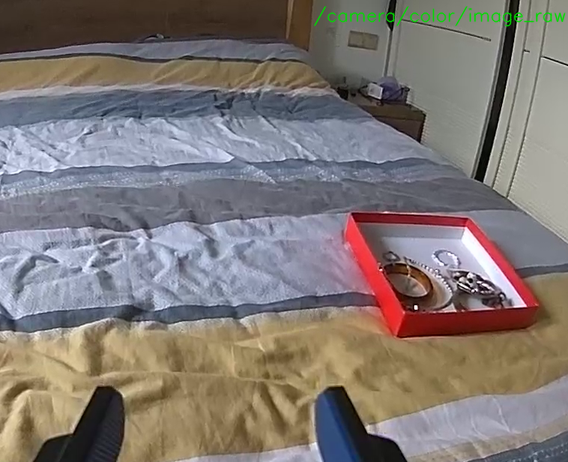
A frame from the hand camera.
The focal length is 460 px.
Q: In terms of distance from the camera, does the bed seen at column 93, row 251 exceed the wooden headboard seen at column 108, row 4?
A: Nope
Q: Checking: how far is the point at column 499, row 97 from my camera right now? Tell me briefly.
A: I'd say 5.4 feet.
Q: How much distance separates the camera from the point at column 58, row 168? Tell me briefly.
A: Around 2.5 feet.
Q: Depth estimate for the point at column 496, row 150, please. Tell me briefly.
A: It's roughly 5.6 feet from the lens.
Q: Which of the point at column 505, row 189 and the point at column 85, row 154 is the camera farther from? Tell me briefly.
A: The point at column 505, row 189 is deeper.
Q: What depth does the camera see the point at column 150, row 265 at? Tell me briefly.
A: Its depth is about 1.7 feet.
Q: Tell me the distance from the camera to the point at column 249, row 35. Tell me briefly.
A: Looks like 6.4 feet.
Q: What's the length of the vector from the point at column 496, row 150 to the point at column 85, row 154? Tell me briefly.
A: roughly 5.0 feet
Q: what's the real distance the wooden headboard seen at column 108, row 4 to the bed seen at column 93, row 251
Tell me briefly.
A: I'd say 5.2 feet.
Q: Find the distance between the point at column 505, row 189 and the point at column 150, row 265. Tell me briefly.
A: Roughly 5.1 feet in a straight line.
